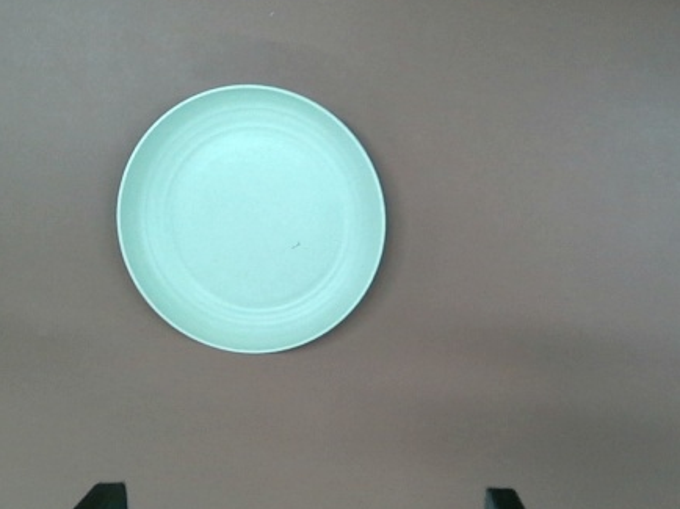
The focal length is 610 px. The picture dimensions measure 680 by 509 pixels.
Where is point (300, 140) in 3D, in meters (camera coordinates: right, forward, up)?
(-0.034, 0.522, 0.097)

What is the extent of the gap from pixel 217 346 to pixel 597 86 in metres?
0.398

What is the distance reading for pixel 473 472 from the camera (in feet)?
1.830

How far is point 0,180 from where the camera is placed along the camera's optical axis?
54.3cm

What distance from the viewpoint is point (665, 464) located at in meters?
0.551

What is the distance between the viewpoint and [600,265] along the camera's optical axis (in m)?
0.534

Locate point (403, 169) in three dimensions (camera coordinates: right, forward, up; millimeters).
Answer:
(55, 531, 73)

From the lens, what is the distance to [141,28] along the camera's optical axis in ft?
1.720

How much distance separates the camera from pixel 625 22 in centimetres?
51.1

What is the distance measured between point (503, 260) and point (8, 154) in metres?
0.447

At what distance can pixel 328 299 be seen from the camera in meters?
0.534

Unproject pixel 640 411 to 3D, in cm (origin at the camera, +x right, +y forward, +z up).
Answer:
(27.7, 54.7, -14.5)

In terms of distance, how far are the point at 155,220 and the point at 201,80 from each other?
0.413ft

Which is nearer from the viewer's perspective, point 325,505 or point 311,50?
point 311,50

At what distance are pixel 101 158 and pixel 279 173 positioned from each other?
0.520 ft

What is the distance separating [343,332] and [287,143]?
17.4 cm

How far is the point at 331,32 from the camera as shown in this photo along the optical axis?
520 millimetres

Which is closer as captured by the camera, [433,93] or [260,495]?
[433,93]

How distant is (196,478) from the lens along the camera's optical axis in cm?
56.8

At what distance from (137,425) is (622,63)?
0.540 meters
